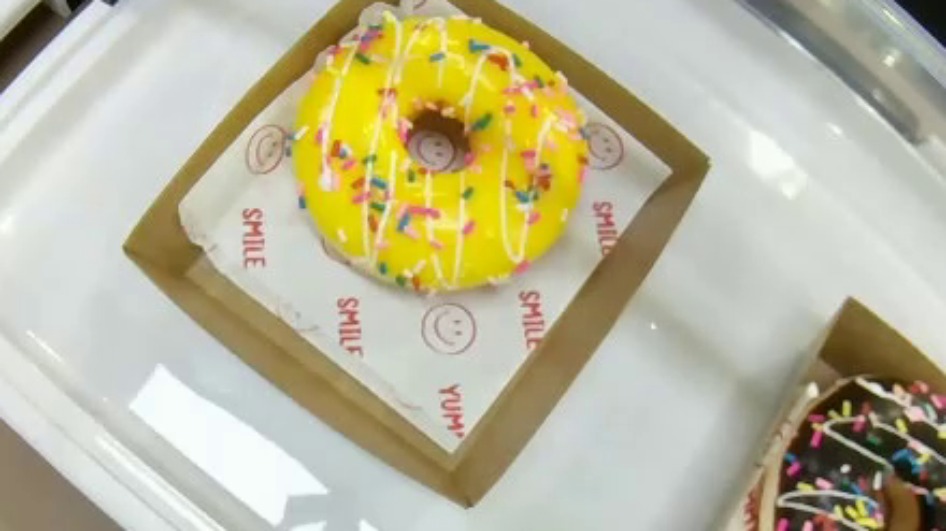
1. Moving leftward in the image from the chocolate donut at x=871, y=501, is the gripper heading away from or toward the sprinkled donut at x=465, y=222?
Toward.
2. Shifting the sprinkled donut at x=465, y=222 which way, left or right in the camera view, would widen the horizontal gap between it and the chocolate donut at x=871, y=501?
Left.
